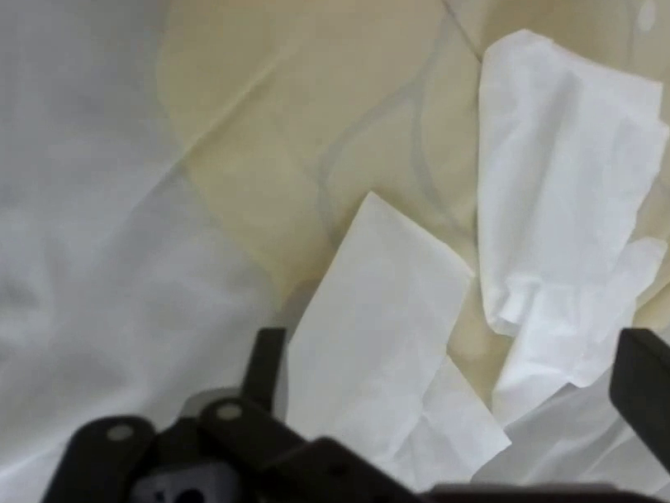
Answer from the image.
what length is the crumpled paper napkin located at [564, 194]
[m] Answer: 0.137 meters.
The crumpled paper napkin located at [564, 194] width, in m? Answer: 0.060 meters.
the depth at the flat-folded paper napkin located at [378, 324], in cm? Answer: 23.6 centimeters.
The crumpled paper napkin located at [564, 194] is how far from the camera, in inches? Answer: 9.1 inches.
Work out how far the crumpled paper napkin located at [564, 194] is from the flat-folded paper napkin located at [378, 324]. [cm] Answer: 8.7 centimeters.
